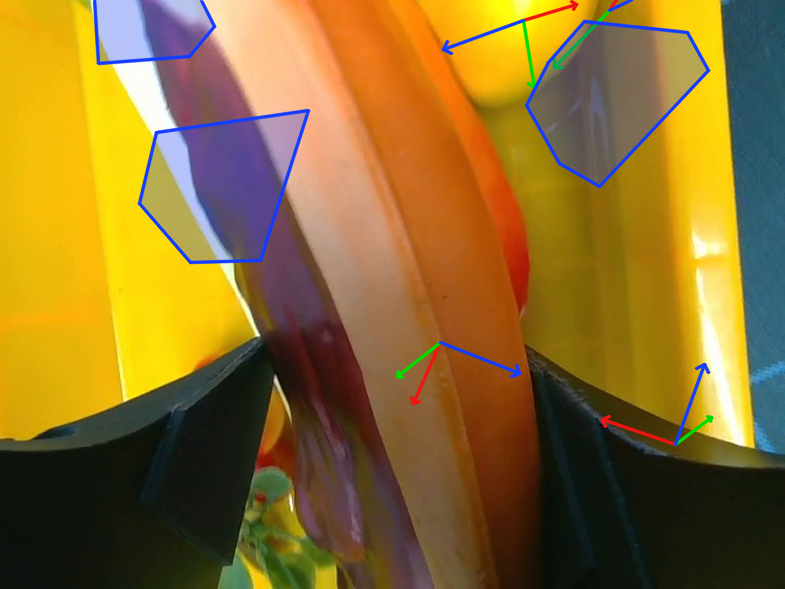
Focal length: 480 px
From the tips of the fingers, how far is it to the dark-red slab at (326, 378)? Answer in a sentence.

The gap between the jaw tips and the dark-red slab at (326, 378) is about 0.04 metres.

